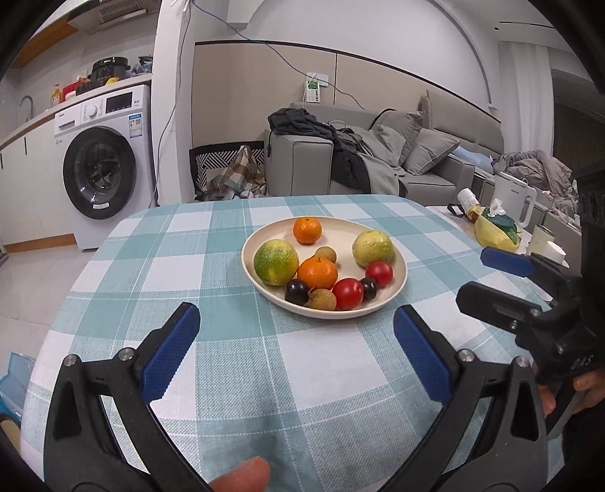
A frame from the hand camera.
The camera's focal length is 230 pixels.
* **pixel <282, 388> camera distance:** 7.1 inches.
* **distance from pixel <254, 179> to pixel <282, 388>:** 67.9 inches.
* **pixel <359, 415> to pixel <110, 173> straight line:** 56.8 inches.
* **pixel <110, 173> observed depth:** 37.5 inches.
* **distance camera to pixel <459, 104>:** 78.7 inches.
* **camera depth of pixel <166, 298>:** 10.5 inches.
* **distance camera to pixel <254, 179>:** 69.8 inches.
